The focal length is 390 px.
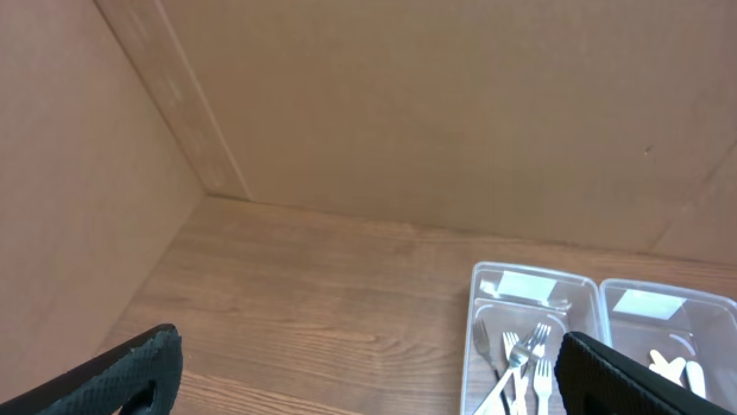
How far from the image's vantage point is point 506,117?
56.5 cm

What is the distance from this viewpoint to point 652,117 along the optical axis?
0.51m

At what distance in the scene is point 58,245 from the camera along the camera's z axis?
1.917 feet

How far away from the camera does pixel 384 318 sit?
0.68 m

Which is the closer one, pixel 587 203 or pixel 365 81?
pixel 365 81

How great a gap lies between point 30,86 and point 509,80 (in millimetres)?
639

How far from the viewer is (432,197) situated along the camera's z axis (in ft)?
2.43

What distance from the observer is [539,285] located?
626 millimetres

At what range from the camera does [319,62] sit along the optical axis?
1.857 ft

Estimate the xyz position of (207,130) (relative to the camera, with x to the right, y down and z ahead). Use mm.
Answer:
(-308, -148, 741)

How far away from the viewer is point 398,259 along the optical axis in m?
0.76

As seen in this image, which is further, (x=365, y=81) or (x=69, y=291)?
(x=69, y=291)

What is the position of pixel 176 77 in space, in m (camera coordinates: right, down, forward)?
(-0.325, -0.220, 0.655)

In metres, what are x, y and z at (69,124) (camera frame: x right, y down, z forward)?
(-0.442, -0.123, 0.571)

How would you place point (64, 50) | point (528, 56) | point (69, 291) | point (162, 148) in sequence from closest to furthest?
point (528, 56), point (64, 50), point (69, 291), point (162, 148)

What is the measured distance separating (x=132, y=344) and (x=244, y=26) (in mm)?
565

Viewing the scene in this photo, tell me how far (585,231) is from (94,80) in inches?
34.27

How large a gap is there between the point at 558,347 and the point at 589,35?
0.47 meters

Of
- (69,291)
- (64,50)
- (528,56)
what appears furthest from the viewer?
(69,291)

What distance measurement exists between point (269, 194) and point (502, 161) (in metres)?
0.49

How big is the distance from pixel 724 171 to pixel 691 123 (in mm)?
115

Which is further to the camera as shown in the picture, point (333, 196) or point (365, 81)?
point (333, 196)

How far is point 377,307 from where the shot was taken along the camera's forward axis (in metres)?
0.69
